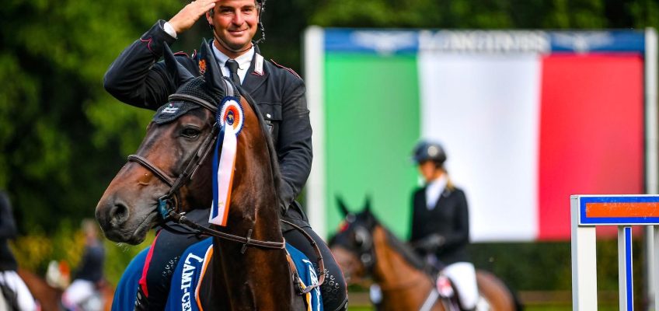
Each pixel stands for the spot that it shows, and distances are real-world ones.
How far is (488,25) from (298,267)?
154 feet

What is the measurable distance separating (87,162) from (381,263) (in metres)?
31.9

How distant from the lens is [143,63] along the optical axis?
9.84 metres

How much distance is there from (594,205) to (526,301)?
45.1 meters

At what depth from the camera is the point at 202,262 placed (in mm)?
10086

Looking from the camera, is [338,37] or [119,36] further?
[119,36]

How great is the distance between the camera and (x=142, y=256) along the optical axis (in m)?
11.4

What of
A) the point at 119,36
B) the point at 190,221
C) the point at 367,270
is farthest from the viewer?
the point at 119,36

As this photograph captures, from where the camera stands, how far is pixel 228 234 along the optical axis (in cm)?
910

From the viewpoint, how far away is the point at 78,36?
47594mm

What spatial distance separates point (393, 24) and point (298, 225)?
46.1 m

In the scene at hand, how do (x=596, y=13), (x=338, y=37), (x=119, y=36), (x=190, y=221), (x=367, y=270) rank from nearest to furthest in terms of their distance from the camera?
(x=190, y=221)
(x=367, y=270)
(x=338, y=37)
(x=119, y=36)
(x=596, y=13)

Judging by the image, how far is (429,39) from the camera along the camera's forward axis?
31.1 meters

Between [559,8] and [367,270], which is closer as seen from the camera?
[367,270]

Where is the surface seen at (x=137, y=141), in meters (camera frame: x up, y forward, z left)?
(0.31, 47.91, 4.33)

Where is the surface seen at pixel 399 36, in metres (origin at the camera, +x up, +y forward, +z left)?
(1.74, 30.87, -1.02)

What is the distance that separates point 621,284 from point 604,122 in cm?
2203

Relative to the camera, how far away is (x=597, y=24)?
5609 centimetres

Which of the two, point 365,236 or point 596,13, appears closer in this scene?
point 365,236

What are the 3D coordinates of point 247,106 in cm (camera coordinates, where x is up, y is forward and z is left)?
(21, 938, 36)

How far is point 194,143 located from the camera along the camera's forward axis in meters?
8.87

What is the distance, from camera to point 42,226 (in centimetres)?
5153

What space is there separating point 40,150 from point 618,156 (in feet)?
65.6
